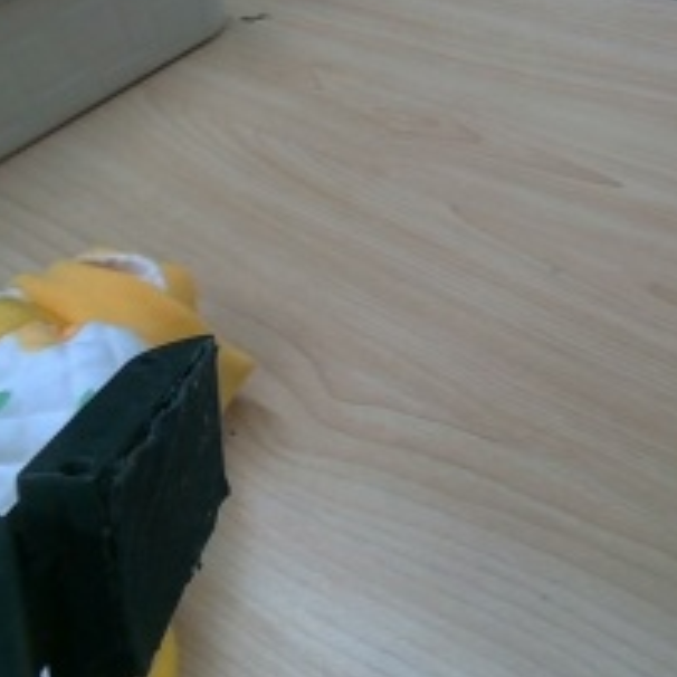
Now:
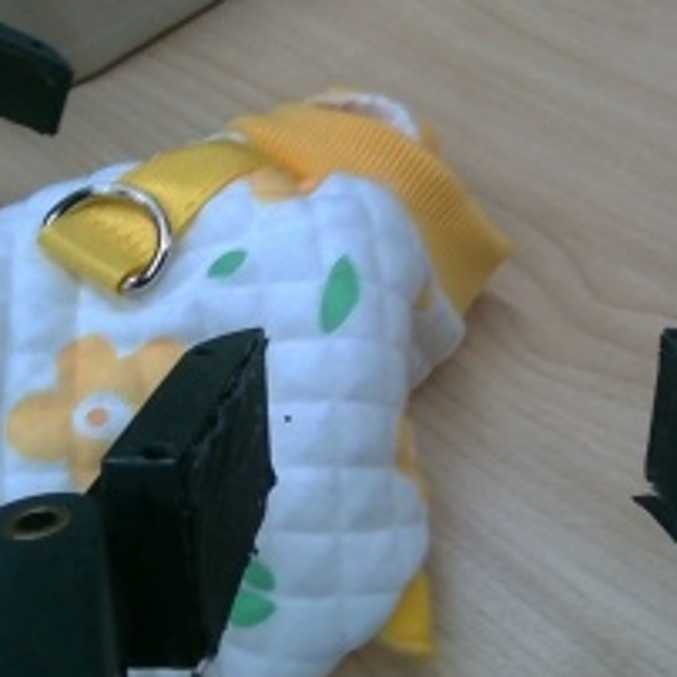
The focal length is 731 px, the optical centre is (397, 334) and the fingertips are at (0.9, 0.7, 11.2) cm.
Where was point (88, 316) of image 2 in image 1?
out of view
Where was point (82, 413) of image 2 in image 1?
out of view
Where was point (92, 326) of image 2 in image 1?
out of view
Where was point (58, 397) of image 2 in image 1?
out of view
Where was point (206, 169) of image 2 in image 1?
out of view
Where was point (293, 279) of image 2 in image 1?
[49, 410]
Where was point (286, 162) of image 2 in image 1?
[55, 312]
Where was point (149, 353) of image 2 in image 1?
out of view
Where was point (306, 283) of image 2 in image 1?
[61, 412]
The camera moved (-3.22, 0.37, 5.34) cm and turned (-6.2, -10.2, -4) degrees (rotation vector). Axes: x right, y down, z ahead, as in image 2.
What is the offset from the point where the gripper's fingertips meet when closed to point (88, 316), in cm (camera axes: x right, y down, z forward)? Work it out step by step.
Match in image 1: out of view, so can't triangulate
Depth by eye: about 12.9 cm
Right of the camera = (x - centre x) * depth / focal length = (88 - 397) * 12.9 / 731 = -5.5 cm
Down from the camera = (y - centre y) * depth / focal length = (316 - 334) * 12.9 / 731 = -0.3 cm
From the fingertips = (right, down, depth) - fingertips = (-5.5, -0.3, 12.9) - (0.9, 0.7, 11.2) = (-6.4, -1.0, 1.7) cm
Between the fingers? no
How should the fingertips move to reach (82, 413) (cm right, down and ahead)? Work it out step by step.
Match in image 1: out of view, so can't triangulate
Depth by eye: about 12.4 cm
Right of the camera = (x - centre x) * depth / focal length = (82 - 397) * 12.4 / 731 = -5.3 cm
Down from the camera = (y - centre y) * depth / focal length = (413 - 334) * 12.4 / 731 = 1.3 cm
From the fingertips = (right, down, depth) - fingertips = (-5.3, 1.3, 12.4) - (0.9, 0.7, 11.2) = (-6.2, 0.6, 1.2) cm
Between the fingers? no
